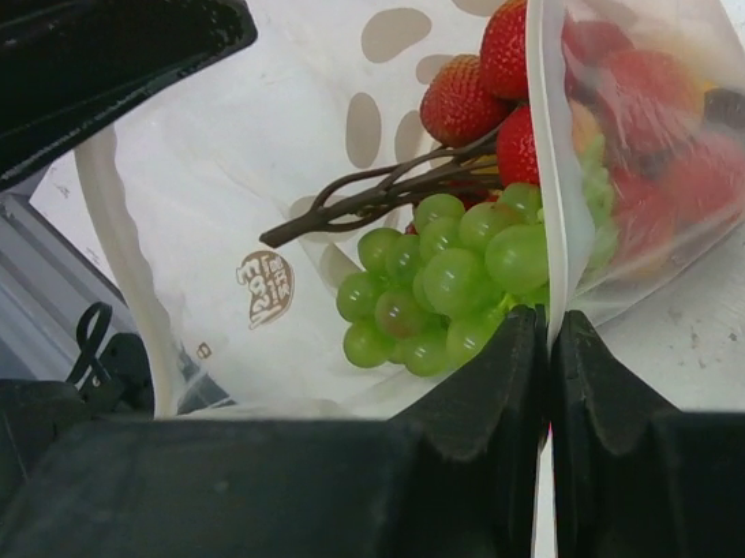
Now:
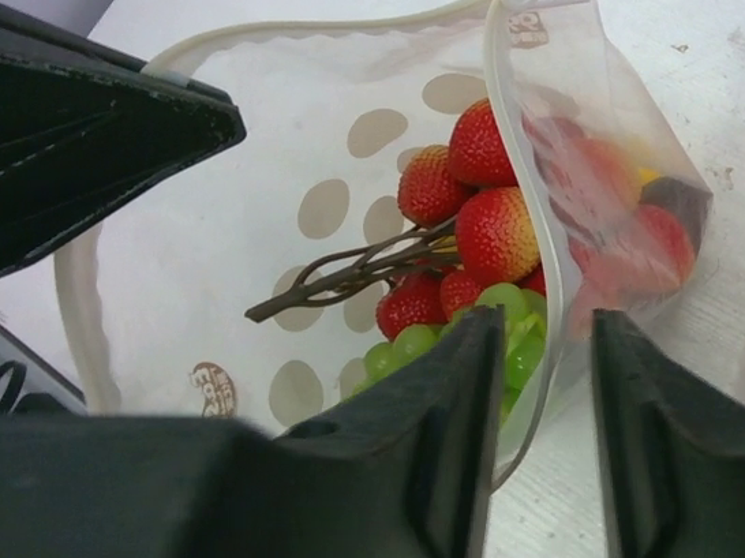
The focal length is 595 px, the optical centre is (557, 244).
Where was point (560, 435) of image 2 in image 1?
hidden
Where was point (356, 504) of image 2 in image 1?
on the gripper
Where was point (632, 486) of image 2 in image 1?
on the gripper
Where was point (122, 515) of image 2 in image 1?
on the gripper
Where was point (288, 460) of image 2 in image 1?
on the gripper
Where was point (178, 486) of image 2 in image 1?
on the gripper
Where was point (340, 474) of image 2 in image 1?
on the gripper
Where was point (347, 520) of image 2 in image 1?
on the gripper
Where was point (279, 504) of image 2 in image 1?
on the gripper
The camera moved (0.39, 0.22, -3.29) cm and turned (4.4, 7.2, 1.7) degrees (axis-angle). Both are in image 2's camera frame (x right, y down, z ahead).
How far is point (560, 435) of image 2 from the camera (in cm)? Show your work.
Match in image 1: hidden, so can't triangulate
Depth ≈ 35.8 cm
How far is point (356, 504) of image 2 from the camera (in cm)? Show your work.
Match in image 1: it moves with the camera, so can't triangulate
Depth ≈ 4.9 cm
